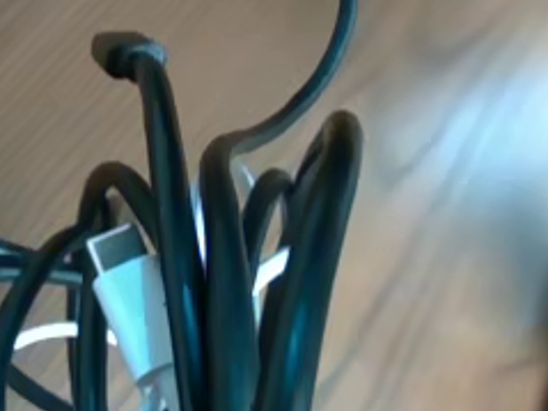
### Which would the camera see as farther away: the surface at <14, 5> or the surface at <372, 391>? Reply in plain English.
Comparing how far the surface at <14, 5> and the surface at <372, 391> are from the camera, the farther is the surface at <372, 391>.

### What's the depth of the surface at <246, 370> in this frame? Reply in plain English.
The surface at <246, 370> has a depth from the camera of 7.8 cm.

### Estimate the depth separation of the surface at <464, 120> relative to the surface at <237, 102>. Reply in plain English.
Depth-wise, the surface at <464, 120> exceeds the surface at <237, 102> by 11.2 cm.

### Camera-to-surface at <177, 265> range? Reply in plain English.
The distance from the camera to the surface at <177, 265> comes out to 8.5 cm.

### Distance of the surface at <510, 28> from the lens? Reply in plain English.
The surface at <510, 28> lies at roughly 53.1 cm from the camera.

